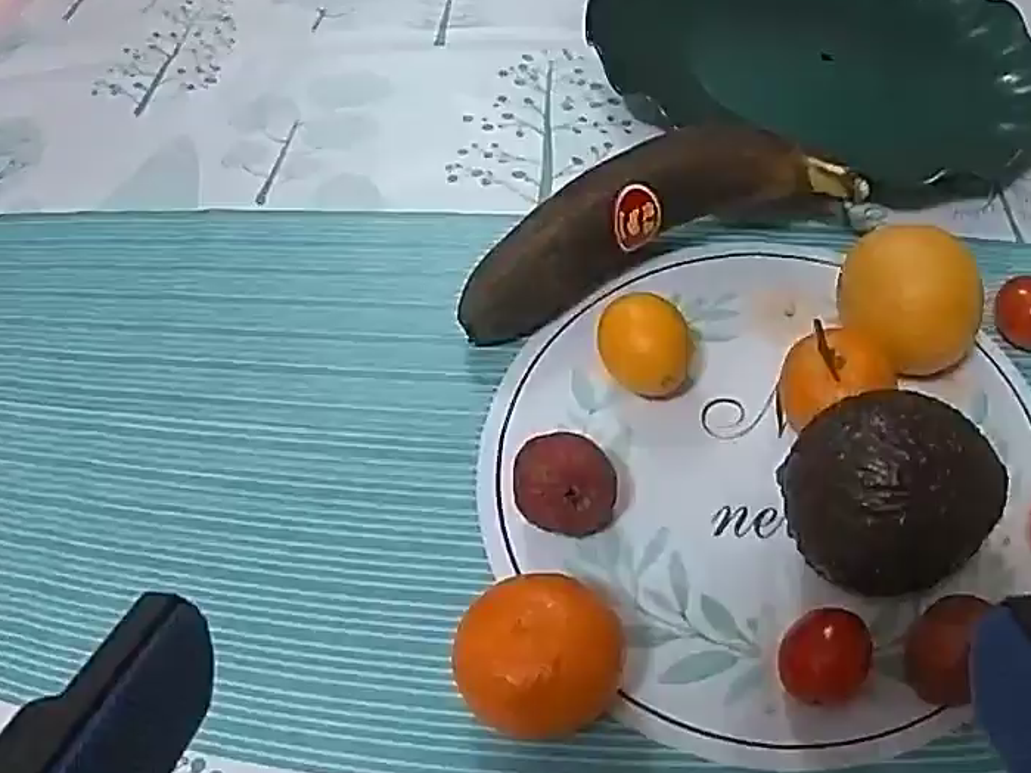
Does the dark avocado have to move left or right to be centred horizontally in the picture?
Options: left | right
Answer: left
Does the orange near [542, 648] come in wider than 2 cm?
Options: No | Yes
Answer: Yes
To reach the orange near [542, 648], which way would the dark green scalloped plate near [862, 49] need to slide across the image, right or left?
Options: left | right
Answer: left
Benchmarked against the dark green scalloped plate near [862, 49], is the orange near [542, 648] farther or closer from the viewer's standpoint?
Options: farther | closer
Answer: closer
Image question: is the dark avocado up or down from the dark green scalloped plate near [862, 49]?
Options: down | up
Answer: down
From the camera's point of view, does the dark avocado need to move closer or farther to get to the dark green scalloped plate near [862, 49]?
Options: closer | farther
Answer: farther
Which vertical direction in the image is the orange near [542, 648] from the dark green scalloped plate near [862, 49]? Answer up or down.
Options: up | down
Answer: down
